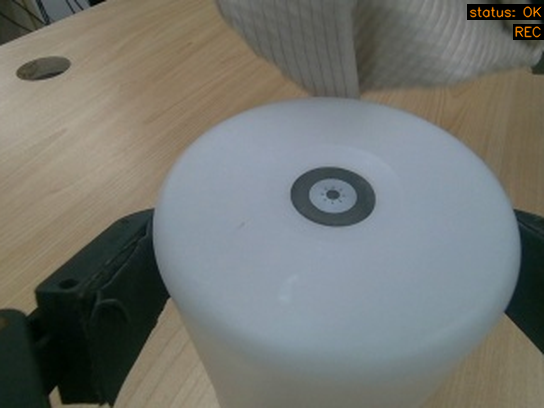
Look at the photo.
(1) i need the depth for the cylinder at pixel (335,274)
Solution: 0.057 m
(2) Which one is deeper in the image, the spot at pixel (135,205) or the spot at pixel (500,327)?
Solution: The spot at pixel (135,205)
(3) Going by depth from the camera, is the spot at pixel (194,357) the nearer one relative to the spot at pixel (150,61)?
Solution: Yep
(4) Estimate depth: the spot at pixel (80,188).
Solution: 0.254 m
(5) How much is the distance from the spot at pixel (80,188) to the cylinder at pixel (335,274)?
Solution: 0.242 m
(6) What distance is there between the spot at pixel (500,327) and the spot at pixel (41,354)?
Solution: 0.199 m
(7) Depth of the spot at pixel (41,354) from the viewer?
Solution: 0.062 m
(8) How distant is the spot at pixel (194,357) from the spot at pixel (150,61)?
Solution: 0.305 m
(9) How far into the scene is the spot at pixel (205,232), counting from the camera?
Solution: 0.064 m
